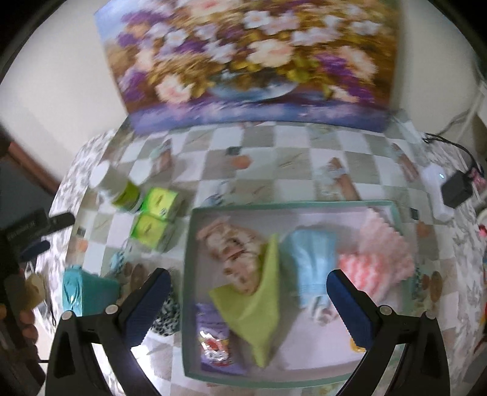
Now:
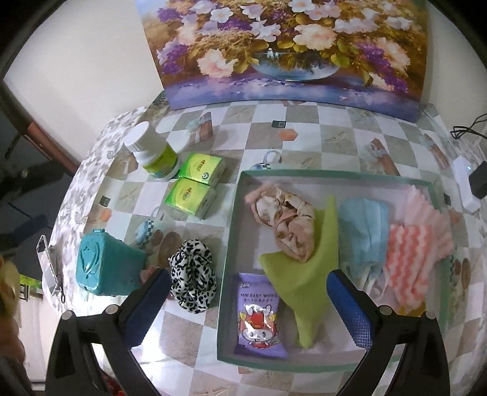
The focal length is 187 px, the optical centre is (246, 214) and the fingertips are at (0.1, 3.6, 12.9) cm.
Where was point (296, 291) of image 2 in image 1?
[243, 320]
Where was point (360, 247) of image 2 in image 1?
[306, 278]
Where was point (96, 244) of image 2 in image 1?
[76, 280]
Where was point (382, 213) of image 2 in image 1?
[330, 244]
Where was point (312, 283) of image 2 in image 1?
[257, 313]
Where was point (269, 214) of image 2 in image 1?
[218, 250]
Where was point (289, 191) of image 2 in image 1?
[238, 224]
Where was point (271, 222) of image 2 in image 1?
[221, 257]
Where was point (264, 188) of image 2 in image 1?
[214, 225]
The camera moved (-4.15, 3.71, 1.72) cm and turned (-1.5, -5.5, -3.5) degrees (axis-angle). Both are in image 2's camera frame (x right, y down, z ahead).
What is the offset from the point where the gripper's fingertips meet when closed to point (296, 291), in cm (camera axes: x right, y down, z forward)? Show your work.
Same point in image 1: (243, 320)
Lens distortion: too large to triangulate
Estimated depth ≈ 15.8 cm
Right of the camera ≈ 4.6 cm
Down from the camera ≈ 7.0 cm
From the fingertips = (right, down, depth) − fingertips = (4.6, 7.0, 15.8) − (0.1, 3.6, 12.9) = (4.5, 3.4, 2.9) cm
Between the fingers? no
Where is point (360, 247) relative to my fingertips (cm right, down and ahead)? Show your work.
Same point in image 1: (306, 278)
Lens distortion: too large to triangulate
Estimated depth ≈ 17.0 cm
Right of the camera ≈ 12.0 cm
Down from the camera ≈ 3.5 cm
From the fingertips = (right, down, depth) − fingertips = (12.0, 3.5, 17.0) − (0.1, 3.6, 12.9) = (11.9, -0.1, 4.1) cm
Between the fingers? no
